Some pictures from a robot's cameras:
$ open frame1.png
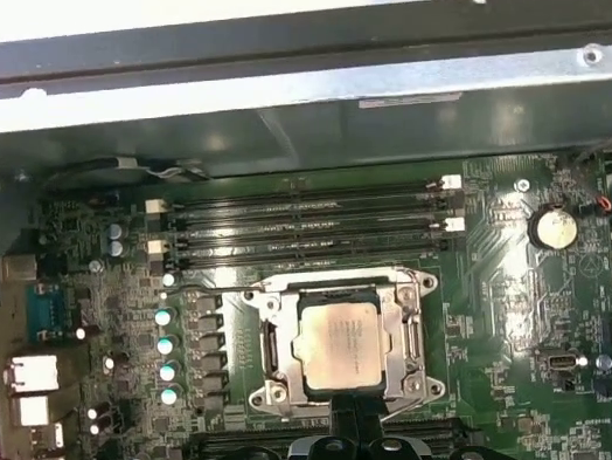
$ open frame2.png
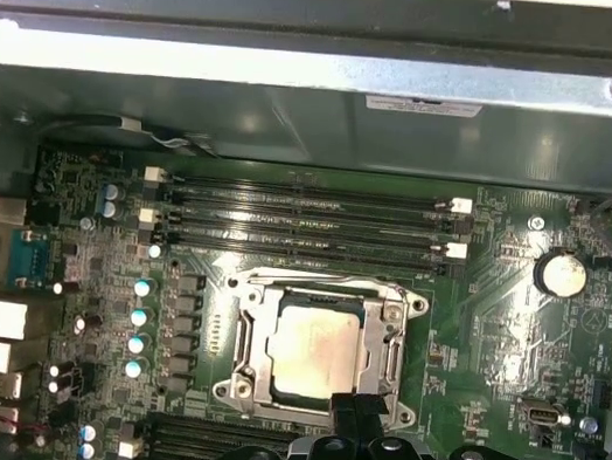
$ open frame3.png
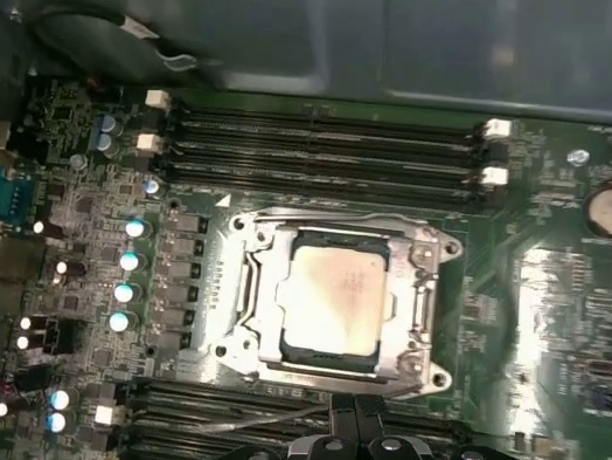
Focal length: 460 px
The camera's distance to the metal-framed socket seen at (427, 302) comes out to 7.6 inches.
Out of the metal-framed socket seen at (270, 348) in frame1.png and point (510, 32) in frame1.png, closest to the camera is point (510, 32) in frame1.png.
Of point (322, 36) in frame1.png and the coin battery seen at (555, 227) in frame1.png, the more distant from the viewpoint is the coin battery seen at (555, 227) in frame1.png.
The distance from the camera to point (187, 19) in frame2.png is 3.5 inches.
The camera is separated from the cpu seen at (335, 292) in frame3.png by 7.7 inches.
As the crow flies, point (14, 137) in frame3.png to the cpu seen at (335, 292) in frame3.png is 6.1 inches.
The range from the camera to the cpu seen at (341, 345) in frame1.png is 9.3 inches.
